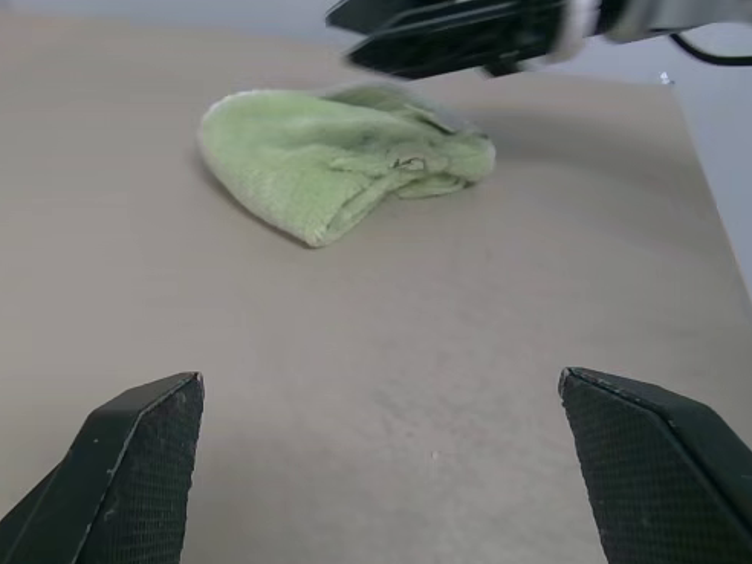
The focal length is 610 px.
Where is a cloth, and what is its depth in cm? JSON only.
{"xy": [311, 161], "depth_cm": 34.4}
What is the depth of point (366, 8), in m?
0.330
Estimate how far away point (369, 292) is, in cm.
30.7
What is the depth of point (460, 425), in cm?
24.9
